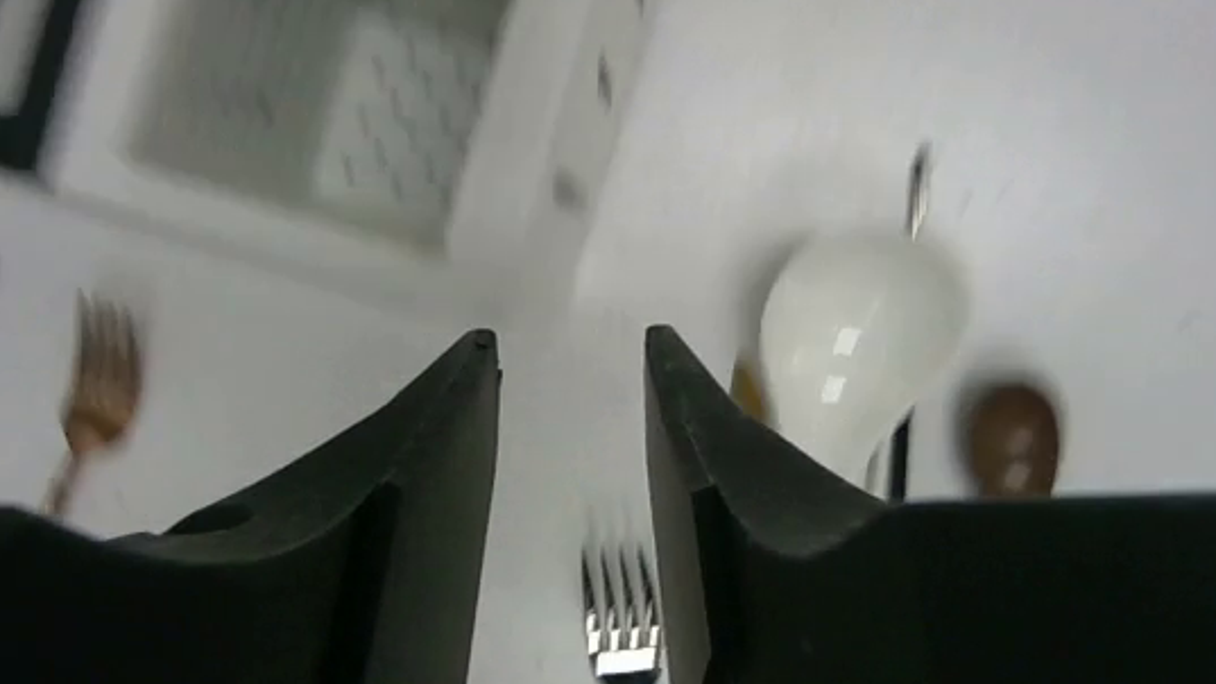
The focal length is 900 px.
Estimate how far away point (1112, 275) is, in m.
0.313
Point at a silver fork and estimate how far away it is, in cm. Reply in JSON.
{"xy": [621, 599], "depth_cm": 31.9}
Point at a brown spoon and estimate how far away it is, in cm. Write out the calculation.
Pixel: (1013, 429)
Endpoints: (965, 439), (1060, 439)
Span in pixels = 1060 - 965 = 95 px
True span ≈ 3.1 cm
Depth = focal length * true span / span in pixels = 900 * 3.1 / 95 = 29.4 cm
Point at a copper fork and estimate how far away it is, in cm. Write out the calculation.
Pixel: (103, 404)
Endpoints: (65, 405), (135, 416)
Span in pixels = sqrt((135 - 65)^2 + (416 - 405)^2) = 71 px
True span ≈ 2.7 cm
Depth = focal length * true span / span in pixels = 900 * 2.7 / 71 = 34.2 cm
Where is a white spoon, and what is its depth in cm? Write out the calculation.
Pixel: (866, 309)
Endpoints: (798, 251), (949, 359)
Span in pixels = sqrt((949 - 798)^2 + (359 - 251)^2) = 186 px
True span ≈ 6.5 cm
Depth = focal length * true span / span in pixels = 900 * 6.5 / 186 = 31.5 cm
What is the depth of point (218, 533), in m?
0.068
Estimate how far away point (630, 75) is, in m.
0.293
